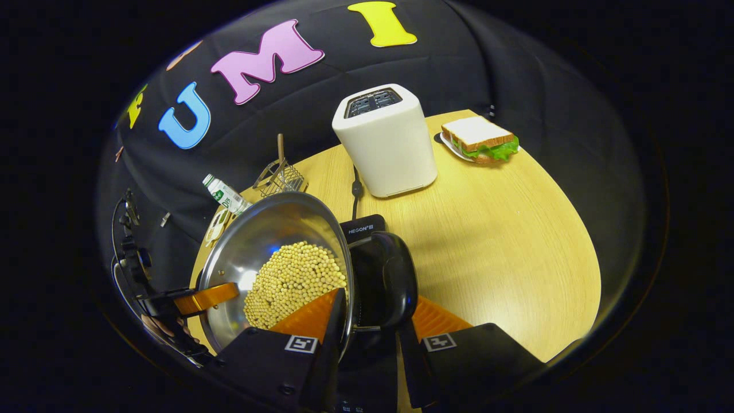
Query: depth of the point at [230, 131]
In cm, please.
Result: 50.7 centimetres
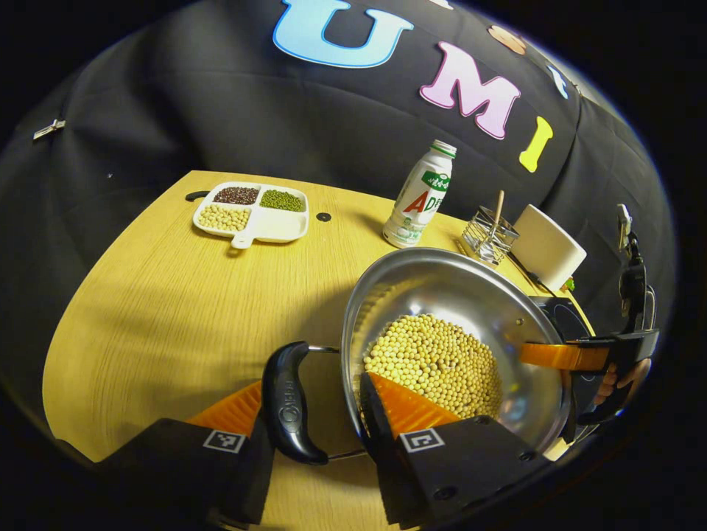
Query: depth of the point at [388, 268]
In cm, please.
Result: 20.8 centimetres
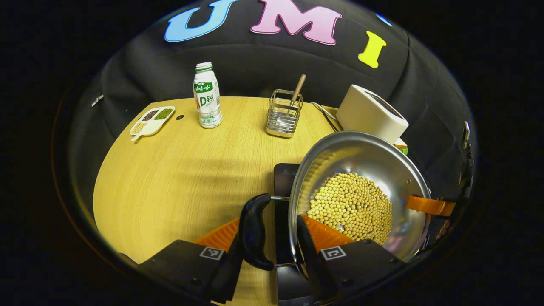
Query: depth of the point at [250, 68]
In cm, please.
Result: 45.6 centimetres
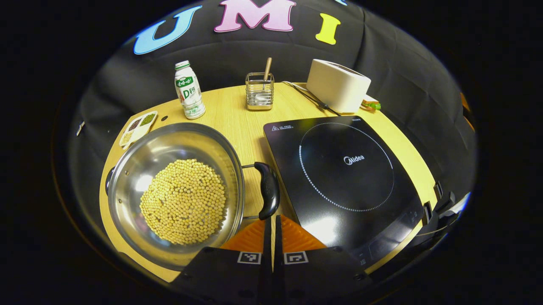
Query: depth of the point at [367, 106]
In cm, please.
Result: 39.5 centimetres
